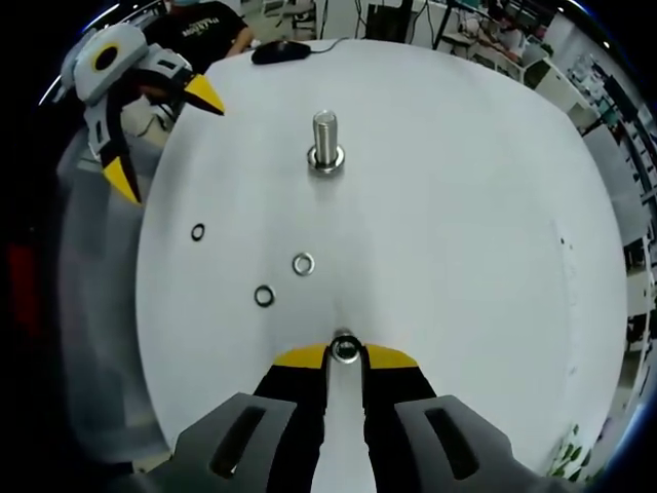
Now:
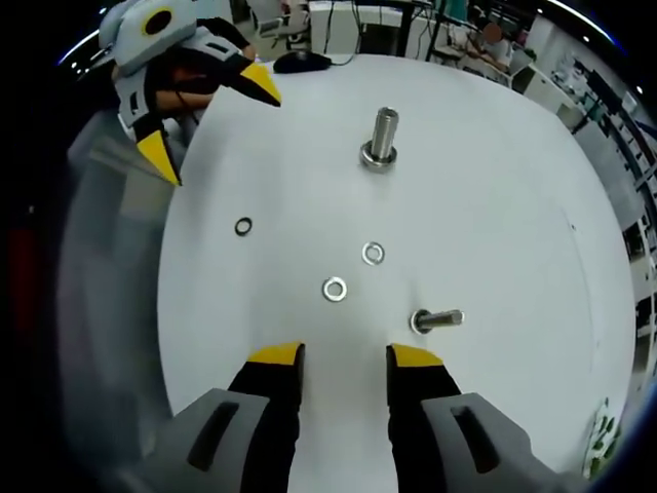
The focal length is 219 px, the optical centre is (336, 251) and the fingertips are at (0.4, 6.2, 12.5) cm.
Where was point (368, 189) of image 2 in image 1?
[312, 195]
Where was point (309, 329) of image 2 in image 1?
[245, 330]
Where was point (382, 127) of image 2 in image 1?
[322, 133]
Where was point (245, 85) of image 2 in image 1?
[192, 98]
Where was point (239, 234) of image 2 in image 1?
[194, 239]
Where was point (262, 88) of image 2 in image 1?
[204, 101]
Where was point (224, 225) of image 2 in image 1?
[184, 230]
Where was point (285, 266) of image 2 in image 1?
[227, 272]
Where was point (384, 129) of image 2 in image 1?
[324, 135]
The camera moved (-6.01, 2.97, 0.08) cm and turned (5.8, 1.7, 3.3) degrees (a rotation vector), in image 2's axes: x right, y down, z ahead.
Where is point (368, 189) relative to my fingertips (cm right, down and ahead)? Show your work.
Match in image 1: (312, 195)
Lens distortion: small
Without the rotation = (312, 195) rotated by (-5.8, -1.7, -3.3) degrees = (303, 220)
Shift in x = 303 - 368 = -65 px
Pixels from centre = 303 - 336 = -33 px
Depth = (focal length * move right - pixels from centre * move ahead) / shift = (219 * (-6.01) - (-33) * 0.08) / (-65) = (-1316.19 - (-2.64)) / (-65) = -1313.55 / (-65) = 20.2 cm
Right of the camera ≈ 3.0 cm
Down from the camera ≈ -6.0 cm
From the fingertips = (right, down, depth) - fingertips = (3.0, -6.0, 20.2) - (0.4, 6.2, 12.5) = (2.6, -12.2, 7.7) cm
Is that point where the fingertips would close? no
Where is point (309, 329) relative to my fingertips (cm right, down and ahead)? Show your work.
Match in image 1: (245, 330)
Lens distortion: too large to triangulate
Estimated depth ≈ 15.7 cm
Right of the camera ≈ -2.0 cm
Down from the camera ≈ 5.8 cm
From the fingertips = (right, down, depth) - fingertips = (-2.0, 5.8, 15.7) - (0.4, 6.2, 12.5) = (-2.4, -0.4, 3.2) cm
Is that point where the fingertips would close? no
